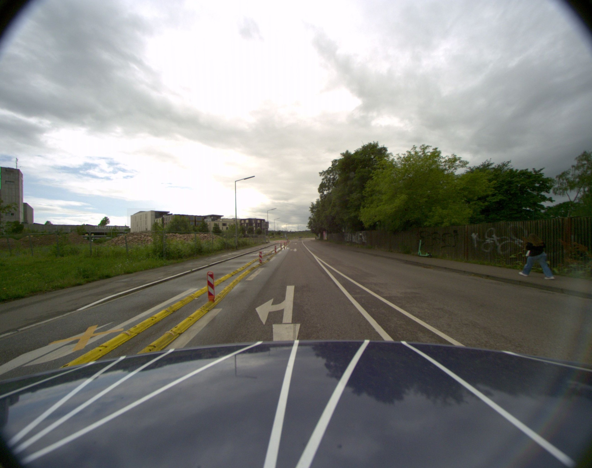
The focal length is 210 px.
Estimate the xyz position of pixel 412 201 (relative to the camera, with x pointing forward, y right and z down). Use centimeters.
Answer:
(1564, 866, -258)

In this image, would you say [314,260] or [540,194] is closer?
[314,260]

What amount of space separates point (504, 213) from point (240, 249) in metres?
56.6

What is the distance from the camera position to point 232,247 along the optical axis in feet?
80.7

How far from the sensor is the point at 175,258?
533 inches

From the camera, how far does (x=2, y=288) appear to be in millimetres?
6195

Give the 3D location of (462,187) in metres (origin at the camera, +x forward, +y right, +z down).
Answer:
(13.15, 10.46, -3.08)

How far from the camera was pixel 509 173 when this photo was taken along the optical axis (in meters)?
45.5

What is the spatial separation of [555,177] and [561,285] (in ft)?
232

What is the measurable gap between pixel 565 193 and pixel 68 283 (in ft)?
269

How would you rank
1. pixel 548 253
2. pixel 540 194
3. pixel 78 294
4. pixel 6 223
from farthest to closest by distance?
pixel 540 194, pixel 6 223, pixel 548 253, pixel 78 294

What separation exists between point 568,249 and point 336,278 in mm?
7899

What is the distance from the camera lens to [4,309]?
16.8ft

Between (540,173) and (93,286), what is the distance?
237 feet

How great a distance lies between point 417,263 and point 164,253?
15.0m

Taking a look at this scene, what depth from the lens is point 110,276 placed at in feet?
27.6

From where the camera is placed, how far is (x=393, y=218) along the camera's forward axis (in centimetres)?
1625

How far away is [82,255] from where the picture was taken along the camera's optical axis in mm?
15022

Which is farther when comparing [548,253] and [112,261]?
[112,261]

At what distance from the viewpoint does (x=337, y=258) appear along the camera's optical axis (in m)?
15.9

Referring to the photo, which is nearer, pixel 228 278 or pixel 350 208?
pixel 228 278

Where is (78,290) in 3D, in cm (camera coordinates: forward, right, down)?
(682, -718, 179)

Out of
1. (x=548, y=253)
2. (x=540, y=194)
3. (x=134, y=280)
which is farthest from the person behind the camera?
(x=540, y=194)
